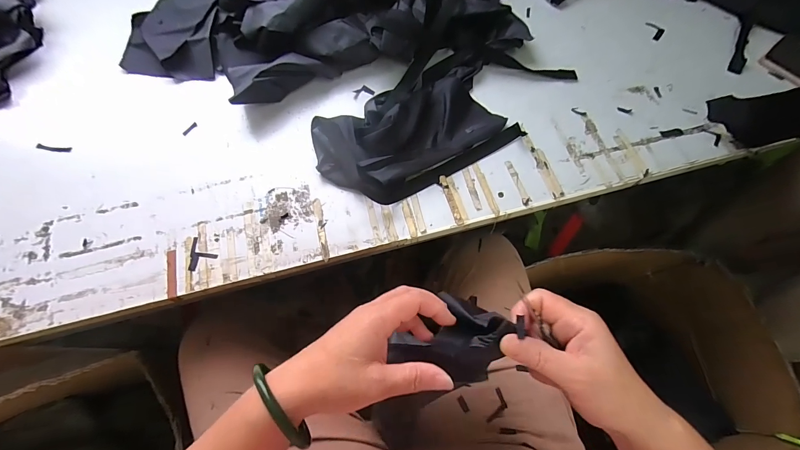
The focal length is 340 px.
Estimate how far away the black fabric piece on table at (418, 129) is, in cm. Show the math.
Opposite edges: (320, 175), (480, 104)
Real size ≈ 24.6 cm
Apparent size = √((480 − 320)² + (175 − 104)²) = 175 px
Distance = focal length × real size / apparent size = 340 × 24.6 / 175 = 47.8 cm
